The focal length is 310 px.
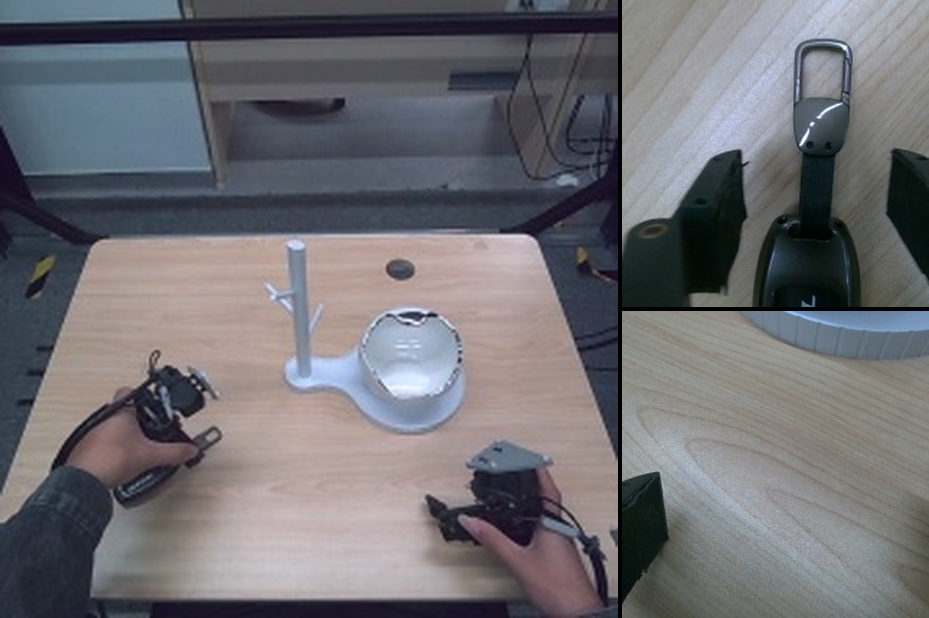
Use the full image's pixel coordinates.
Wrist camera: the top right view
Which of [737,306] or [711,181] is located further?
[737,306]

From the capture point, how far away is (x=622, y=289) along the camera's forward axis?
53 millimetres

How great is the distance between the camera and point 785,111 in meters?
0.124

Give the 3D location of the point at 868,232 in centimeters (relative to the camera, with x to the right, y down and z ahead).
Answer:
(3.8, 3.2, 12.6)

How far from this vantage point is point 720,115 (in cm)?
12.7

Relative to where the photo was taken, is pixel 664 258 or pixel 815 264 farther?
pixel 815 264

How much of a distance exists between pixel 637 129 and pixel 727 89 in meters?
0.042

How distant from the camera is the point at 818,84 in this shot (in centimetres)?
12.1

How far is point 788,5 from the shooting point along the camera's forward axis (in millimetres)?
118

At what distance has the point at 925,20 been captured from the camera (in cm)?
11.4

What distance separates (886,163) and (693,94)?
0.082 metres

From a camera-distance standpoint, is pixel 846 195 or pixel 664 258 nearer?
pixel 664 258

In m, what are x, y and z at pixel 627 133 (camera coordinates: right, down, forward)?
(-0.062, -0.008, 0.132)

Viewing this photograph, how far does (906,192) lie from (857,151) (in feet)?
0.127

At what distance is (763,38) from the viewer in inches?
4.77

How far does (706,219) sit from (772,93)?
0.068 metres

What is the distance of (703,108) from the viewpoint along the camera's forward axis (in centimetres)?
12.7

